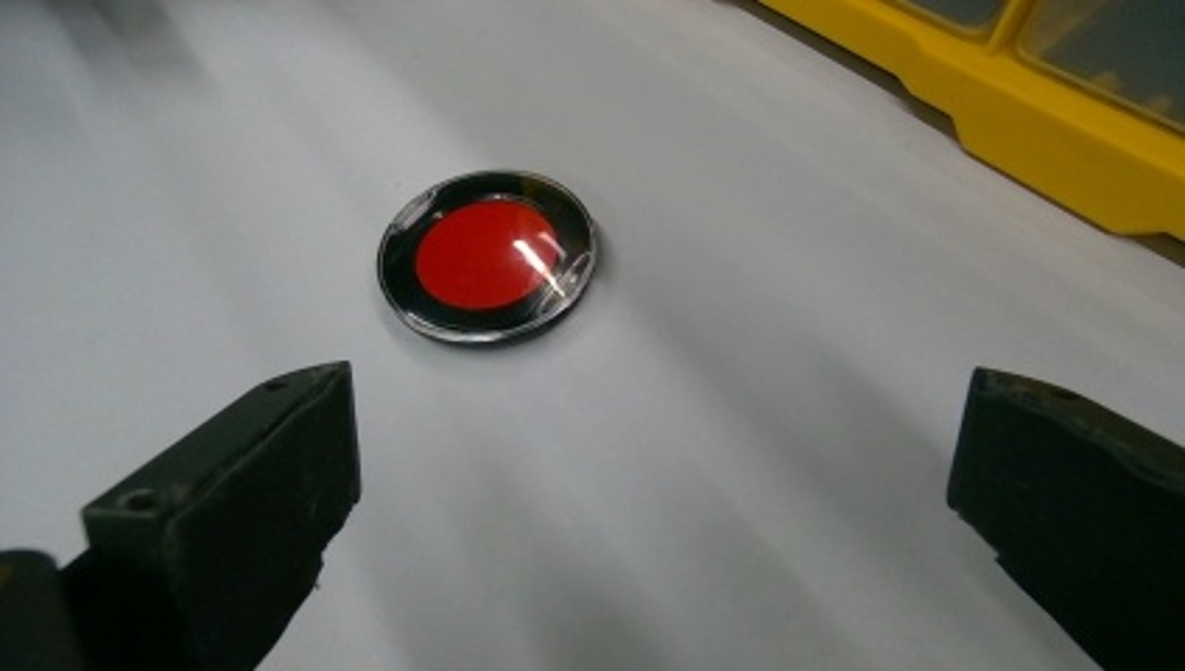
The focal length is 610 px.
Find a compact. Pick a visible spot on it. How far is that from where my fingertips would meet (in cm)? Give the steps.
Where the fingertips would meet: pixel (639, 382), depth ≈ 11.2 cm
Compact: pixel (487, 250), depth ≈ 17.1 cm
Forward = object depth - fingertip depth = 17.1 - 11.2 = 5.9 cm
Right of the fingertips ≈ -3.8 cm
Down from the fingertips ≈ -3.3 cm
Distance = sqrt(forward^2 + right^2 + down^2) = sqrt(5.9^2 + (-3.8)^2 + (-3.3)^2) = 7.8 cm
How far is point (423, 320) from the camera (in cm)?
16.0
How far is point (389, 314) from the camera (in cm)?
16.9
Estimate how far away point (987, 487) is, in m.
0.083
